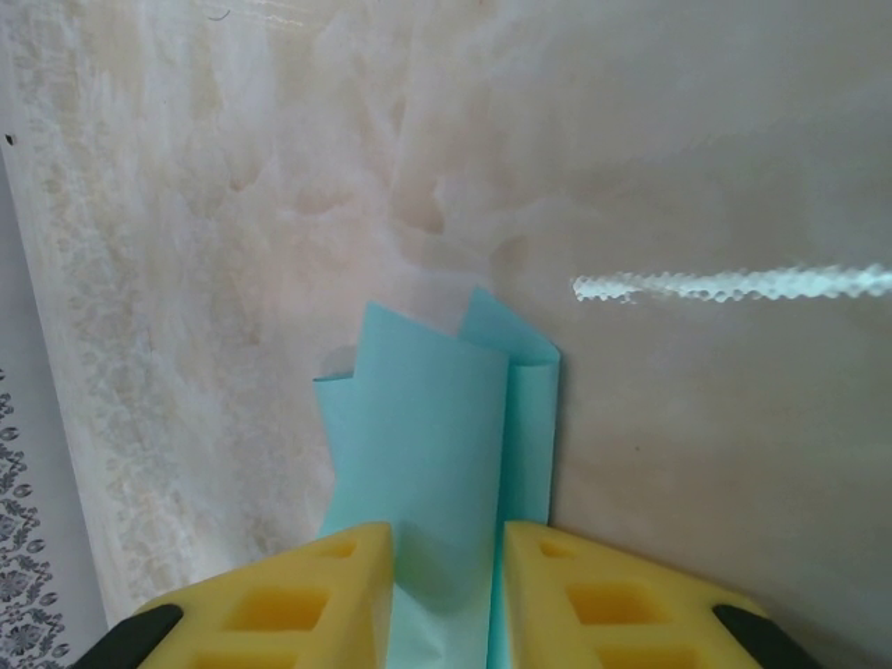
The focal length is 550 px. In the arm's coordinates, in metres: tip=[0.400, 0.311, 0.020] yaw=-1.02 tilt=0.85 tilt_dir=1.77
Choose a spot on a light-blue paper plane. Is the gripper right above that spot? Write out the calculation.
Light-blue paper plane: pixel (432, 418)
Where the gripper would land: (450, 547)
Gap right in the picture ≈ -0.002 m
Gap up in the picture ≈ 0.024 m
Picture right, in the arm's axes = (cos(yaw), sin(yaw)) = (cos(-1.02), sin(-1.02)) = (0.523, -0.852)
Picture up, in the arm's axes = (-sin(yaw), cos(yaw)) = (0.852, 0.523)
Move = gap right * picture right + gap up * picture up = -0.002 * (0.523, -0.852) + 0.024 * (0.852, 0.523) = (0.019, 0.014) m
Target = tip + move = (0.400, 0.311) + (0.019, 0.014) = (0.419, 0.325) m
Length of the move = sqrt(0.019^2 + 0.014^2) = 0.024 m
Lined up (within 0.02 m)? 0.024 >= 0.02, so no
